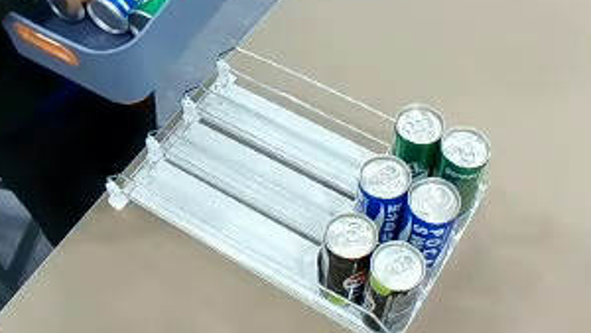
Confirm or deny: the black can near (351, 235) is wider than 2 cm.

yes

